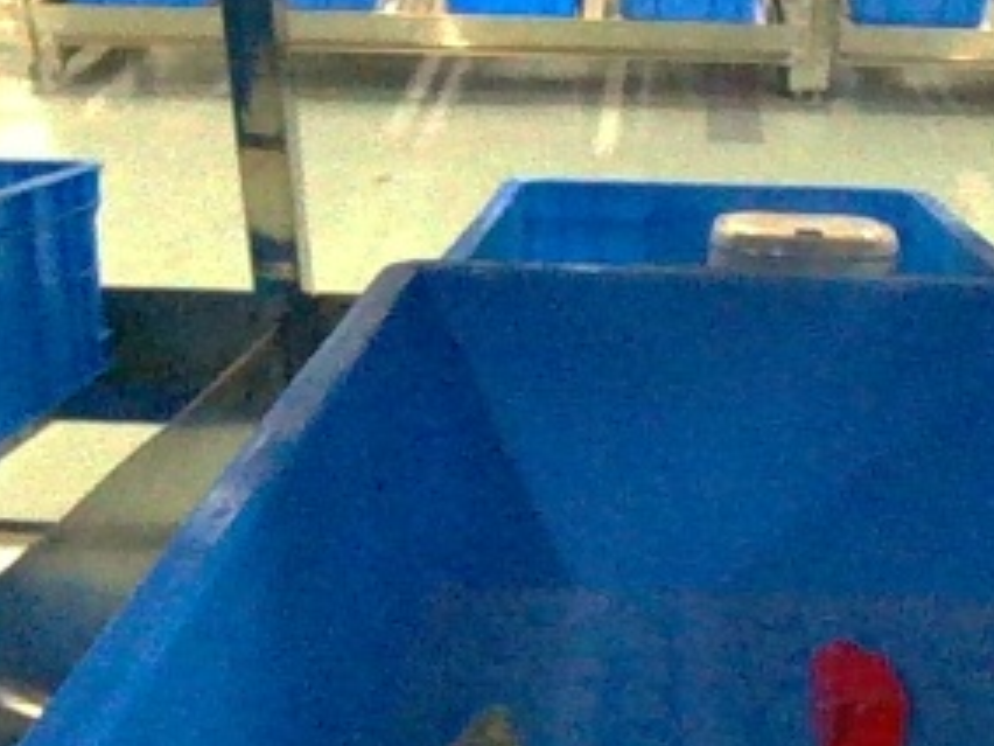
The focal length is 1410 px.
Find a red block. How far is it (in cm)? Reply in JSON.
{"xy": [852, 702], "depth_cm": 58.3}
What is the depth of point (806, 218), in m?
1.023
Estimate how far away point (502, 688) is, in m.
0.644
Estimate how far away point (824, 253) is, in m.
0.973
